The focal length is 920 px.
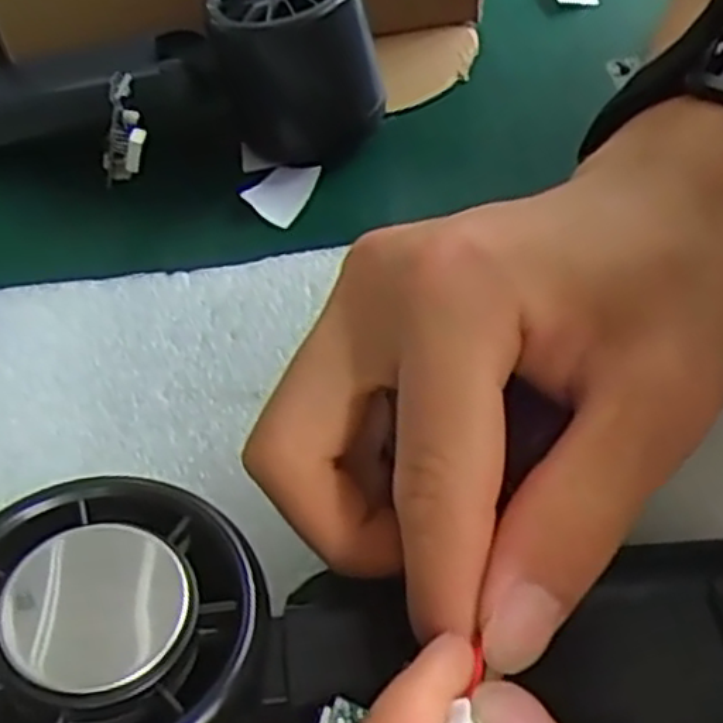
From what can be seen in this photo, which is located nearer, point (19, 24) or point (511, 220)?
point (511, 220)

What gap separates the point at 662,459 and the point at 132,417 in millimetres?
143

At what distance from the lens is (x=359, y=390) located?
6.88 inches

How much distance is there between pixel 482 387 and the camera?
0.160m

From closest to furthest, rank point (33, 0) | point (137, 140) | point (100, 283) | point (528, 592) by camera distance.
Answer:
point (528, 592)
point (100, 283)
point (137, 140)
point (33, 0)

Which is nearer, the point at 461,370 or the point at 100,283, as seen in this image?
the point at 461,370

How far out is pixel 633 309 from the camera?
6.49 inches

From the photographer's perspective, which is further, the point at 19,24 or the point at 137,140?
the point at 19,24

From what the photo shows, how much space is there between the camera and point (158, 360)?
260 millimetres

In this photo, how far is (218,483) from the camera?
234mm

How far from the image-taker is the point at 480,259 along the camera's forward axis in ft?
0.531

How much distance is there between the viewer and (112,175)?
0.324 metres

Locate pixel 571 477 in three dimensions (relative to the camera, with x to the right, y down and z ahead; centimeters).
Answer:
(3.6, 2.0, 15.9)

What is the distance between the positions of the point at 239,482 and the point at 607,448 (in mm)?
107

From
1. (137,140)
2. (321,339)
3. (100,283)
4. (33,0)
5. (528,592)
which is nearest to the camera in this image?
(528,592)

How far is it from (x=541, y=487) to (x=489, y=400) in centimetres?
1.8

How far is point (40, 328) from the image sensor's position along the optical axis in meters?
0.269

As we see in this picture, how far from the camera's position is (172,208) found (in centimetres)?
31.9

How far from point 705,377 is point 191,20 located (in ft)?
0.953

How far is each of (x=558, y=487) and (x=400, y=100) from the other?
23.0cm

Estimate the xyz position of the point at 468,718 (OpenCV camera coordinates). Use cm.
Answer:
(1.6, 5.4, 14.1)

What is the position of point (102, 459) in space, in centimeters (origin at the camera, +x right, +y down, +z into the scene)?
(-6.7, 2.5, 23.9)

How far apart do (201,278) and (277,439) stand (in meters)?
0.119
